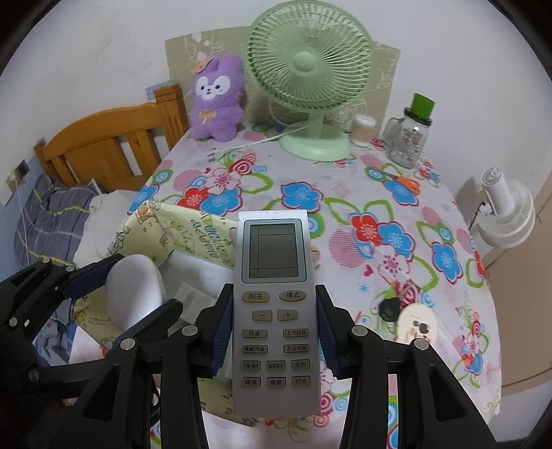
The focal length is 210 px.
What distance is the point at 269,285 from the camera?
10.9 cm

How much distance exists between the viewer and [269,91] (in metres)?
0.315

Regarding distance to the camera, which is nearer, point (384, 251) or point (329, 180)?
point (384, 251)

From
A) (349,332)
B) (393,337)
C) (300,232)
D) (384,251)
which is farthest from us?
(384,251)

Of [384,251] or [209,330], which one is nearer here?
[209,330]

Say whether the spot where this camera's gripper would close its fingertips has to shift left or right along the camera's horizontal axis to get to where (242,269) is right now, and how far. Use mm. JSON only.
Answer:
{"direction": "left", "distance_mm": 18}

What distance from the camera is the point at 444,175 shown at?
561mm

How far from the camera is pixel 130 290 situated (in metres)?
0.111

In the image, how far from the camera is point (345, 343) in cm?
7.1

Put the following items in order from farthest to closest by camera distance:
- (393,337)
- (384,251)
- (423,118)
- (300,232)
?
(423,118) > (384,251) > (393,337) > (300,232)

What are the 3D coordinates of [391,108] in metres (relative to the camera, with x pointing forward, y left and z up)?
(0.438, -0.318, 0.350)

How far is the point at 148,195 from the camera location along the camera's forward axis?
35.7 centimetres

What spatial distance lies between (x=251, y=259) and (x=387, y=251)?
0.832 feet

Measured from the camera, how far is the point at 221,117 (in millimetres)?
421

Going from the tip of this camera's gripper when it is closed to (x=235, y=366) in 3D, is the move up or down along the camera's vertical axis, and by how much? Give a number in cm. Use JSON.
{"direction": "down", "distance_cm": 2.8}

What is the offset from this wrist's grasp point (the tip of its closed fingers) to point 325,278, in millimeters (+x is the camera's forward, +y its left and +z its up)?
(135, -65, -18)

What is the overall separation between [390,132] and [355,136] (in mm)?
97

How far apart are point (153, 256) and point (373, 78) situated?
0.604 m

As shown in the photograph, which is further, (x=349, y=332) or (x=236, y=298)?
(x=236, y=298)

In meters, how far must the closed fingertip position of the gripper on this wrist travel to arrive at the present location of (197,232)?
0.124

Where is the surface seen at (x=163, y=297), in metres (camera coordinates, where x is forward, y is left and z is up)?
(0.117, 0.070, -0.038)

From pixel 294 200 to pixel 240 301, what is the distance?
0.264 m

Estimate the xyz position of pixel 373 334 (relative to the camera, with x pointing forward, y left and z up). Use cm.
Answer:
(7.2, -4.0, -3.9)

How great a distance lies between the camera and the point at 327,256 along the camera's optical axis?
0.285 m

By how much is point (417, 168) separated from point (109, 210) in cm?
80.1

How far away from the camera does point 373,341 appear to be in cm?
6.9

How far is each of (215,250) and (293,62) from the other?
291mm
